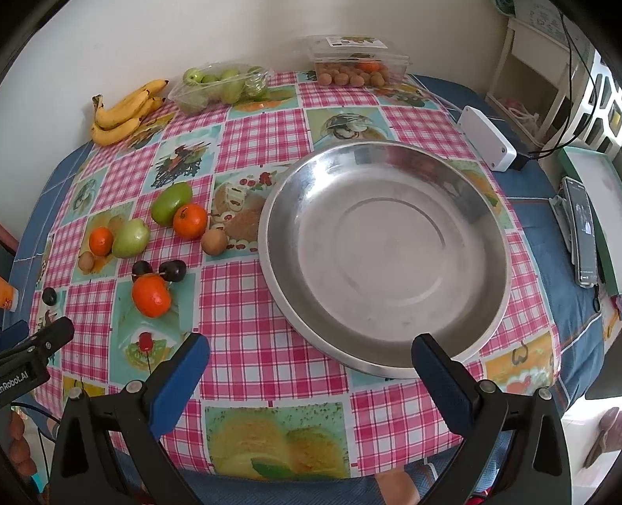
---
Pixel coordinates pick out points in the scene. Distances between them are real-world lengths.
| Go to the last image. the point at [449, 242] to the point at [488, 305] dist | 7.6 cm |
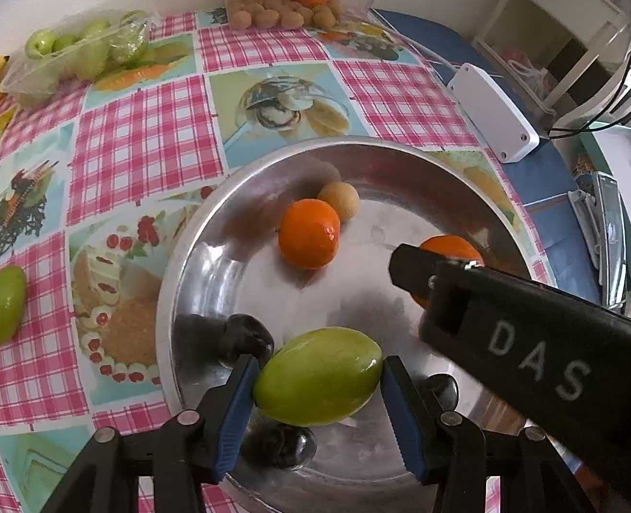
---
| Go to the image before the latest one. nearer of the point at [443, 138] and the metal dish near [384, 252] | the metal dish near [384, 252] |
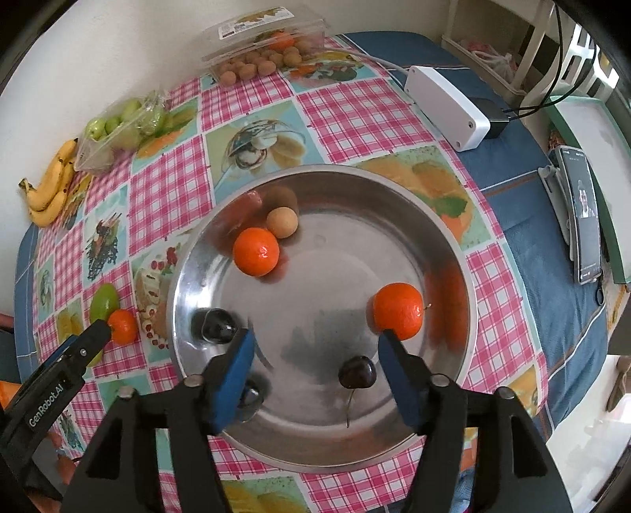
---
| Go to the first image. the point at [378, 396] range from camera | 15.5 cm |
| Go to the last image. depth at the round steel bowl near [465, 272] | 14.9 cm |
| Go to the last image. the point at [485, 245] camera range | 18.1 cm |
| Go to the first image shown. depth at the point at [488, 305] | 16.5 cm |
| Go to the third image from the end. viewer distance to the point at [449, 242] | 21.4 cm |
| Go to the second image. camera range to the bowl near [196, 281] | 13.6 cm |
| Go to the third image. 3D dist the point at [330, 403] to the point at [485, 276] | 17.0 cm |
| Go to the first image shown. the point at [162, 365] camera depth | 7.1 cm |
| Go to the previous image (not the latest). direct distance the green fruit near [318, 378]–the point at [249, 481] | 6.7 cm |
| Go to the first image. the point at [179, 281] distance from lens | 21.0 cm |
